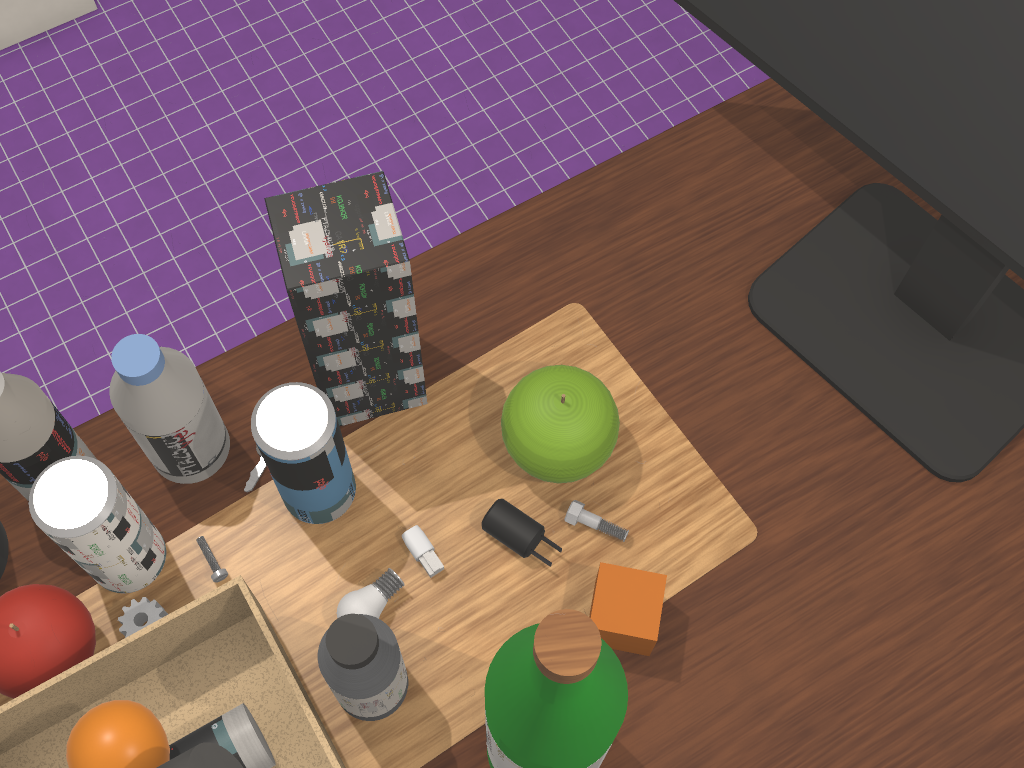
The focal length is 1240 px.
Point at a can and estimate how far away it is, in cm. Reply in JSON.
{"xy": [304, 451], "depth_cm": 77.0}
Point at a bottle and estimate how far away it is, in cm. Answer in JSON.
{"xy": [167, 410], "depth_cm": 80.2}
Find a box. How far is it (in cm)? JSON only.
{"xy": [351, 294], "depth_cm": 75.4}
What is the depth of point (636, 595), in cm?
82.4
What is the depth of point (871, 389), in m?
0.929
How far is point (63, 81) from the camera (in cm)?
217.0
